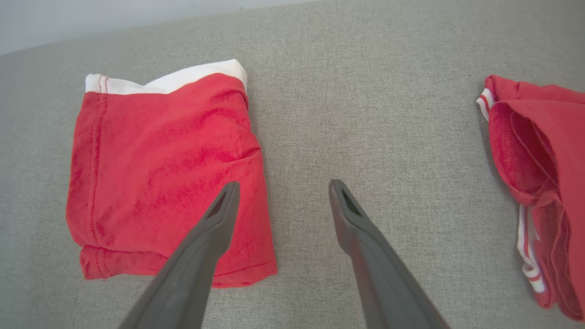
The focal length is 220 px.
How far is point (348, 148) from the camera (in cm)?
20.2
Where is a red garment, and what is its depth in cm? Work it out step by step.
Location: (165, 143)
Opposite edges: (69, 190), (262, 170)
Size in the image = sqrt((262 - 69)^2 + (190 - 170)^2) = 194 px
Actual size: about 15.4 cm
Depth = focal length * actual size / size in the image = 220 * 15.4 / 194 = 17.5 cm
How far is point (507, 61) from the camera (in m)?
0.216
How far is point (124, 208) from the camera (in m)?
0.168
